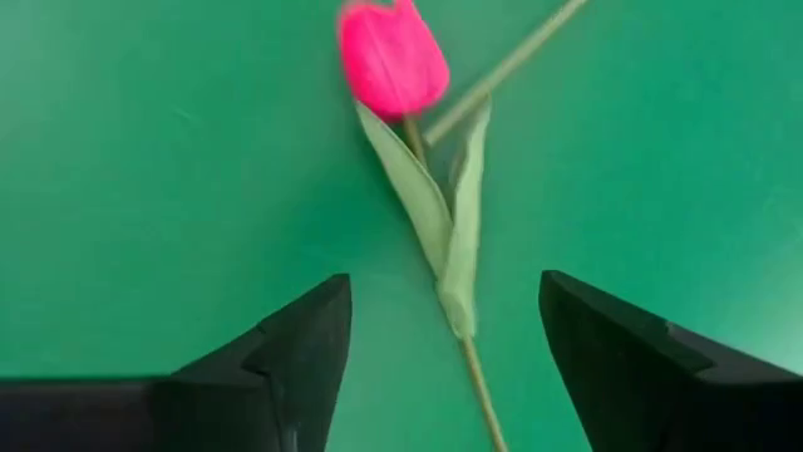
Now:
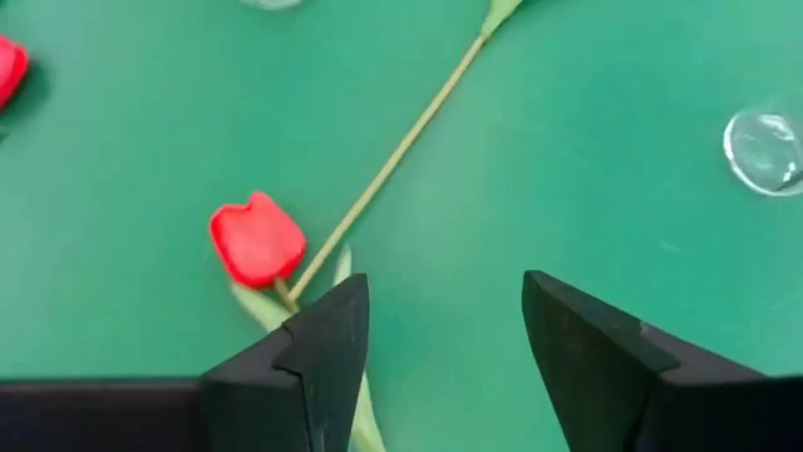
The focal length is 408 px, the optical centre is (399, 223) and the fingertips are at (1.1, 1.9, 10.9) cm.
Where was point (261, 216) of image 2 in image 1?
[405, 27]
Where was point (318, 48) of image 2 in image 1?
out of view
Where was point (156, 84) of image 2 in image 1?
out of view
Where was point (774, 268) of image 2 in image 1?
out of view
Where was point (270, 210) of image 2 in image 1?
[416, 22]
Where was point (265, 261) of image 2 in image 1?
[402, 89]
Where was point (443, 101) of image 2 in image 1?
out of view
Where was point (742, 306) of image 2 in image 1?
out of view
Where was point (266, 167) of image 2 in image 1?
out of view
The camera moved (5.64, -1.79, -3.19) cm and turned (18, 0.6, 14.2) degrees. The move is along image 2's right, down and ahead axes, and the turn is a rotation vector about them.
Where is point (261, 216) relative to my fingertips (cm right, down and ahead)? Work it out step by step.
Same point in image 1: (405, 27)
Lens distortion: small
Corrected for the turn = (405, 27) rotated by (-18, -0.6, -14.2) degrees = (371, 171)
Parallax in x = 371 - 261 = 110 px
Pixels from centre = 371 - 399 = -28 px
Depth = (focal length * move right - pixels from centre * move ahead) / parallax = (408 * 5.64 - (-28) * (-3.19)) / 110 = (2301.12 - 89.32) / 110 = 2211.8 / 110 = 20.1 cm
Right of the camera = (x - centre x) * depth / focal length = (261 - 399) * 20.1 / 408 = -6.8 cm
Down from the camera = (y - centre y) * depth / focal length = (216 - 223) * 20.1 / 408 = -0.3 cm
Offset = (right, down, depth) - fingertips = (-6.8, -0.3, 20.1) - (1.1, 1.9, 10.9) = (-7.9, -2.2, 9.2) cm
Between the fingers? no
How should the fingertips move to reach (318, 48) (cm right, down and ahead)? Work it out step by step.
Same point in image 1: out of view, so can't triangulate
Depth ~ 24.4 cm
Right of the camera = (x - centre x) * depth / focal length = (318 - 399) * 24.4 / 408 = -4.8 cm
Down from the camera = (y - centre y) * depth / focal length = (48 - 223) * 24.4 / 408 = -10.5 cm
Offset = (right, down, depth) - fingertips = (-4.8, -10.5, 24.4) - (1.1, 1.9, 10.9) = (-5.9, -12.4, 13.5) cm
Between the fingers? no
